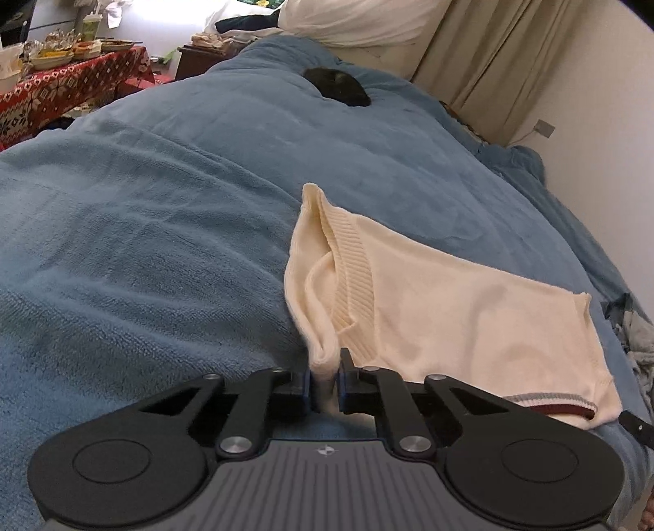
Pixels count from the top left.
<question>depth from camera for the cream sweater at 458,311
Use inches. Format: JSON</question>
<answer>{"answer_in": 9.2}</answer>
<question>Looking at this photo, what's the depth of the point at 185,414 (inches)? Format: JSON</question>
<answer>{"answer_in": 2.7}</answer>
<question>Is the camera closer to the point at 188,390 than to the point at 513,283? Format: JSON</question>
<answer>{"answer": true}</answer>
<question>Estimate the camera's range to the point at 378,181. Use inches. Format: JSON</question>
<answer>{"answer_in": 15.7}</answer>
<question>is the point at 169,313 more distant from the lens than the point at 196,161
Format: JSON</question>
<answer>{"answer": false}</answer>
